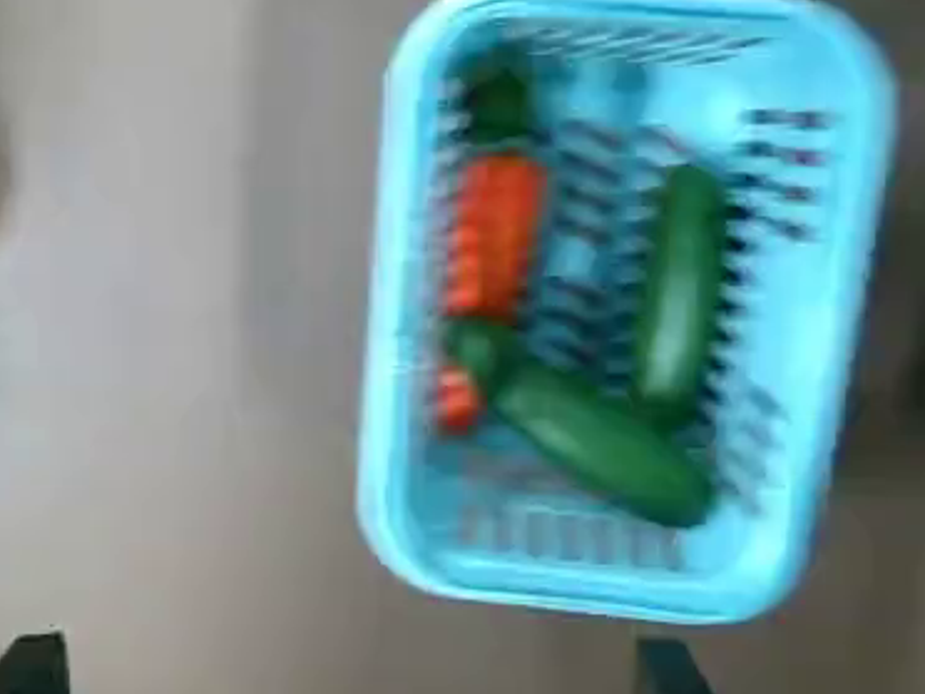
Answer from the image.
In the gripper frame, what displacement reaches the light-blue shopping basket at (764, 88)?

187 millimeters to the right, 128 millimeters up, 351 millimeters forward

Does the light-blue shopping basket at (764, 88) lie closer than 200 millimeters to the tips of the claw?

nope

